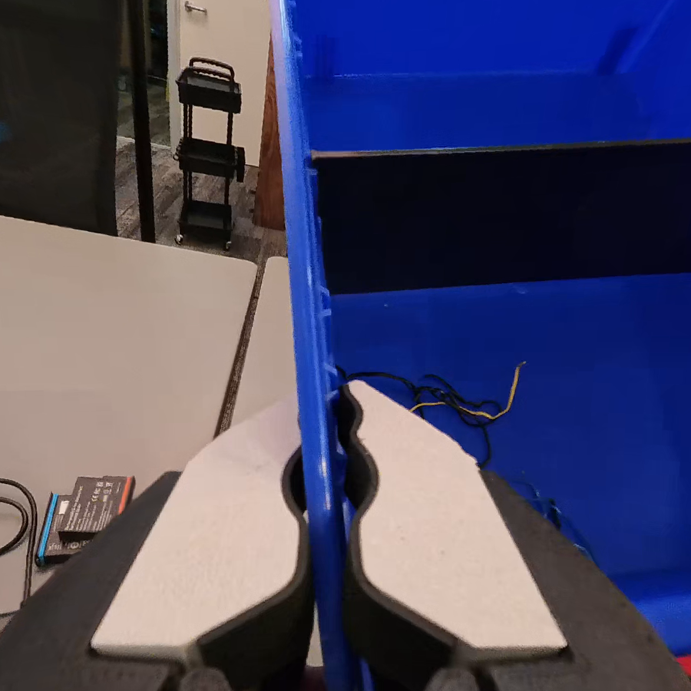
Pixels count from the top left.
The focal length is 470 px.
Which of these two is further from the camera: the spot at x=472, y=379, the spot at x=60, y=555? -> The spot at x=60, y=555
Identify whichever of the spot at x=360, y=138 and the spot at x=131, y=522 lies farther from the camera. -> The spot at x=360, y=138
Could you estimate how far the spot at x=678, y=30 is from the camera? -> 0.254 meters
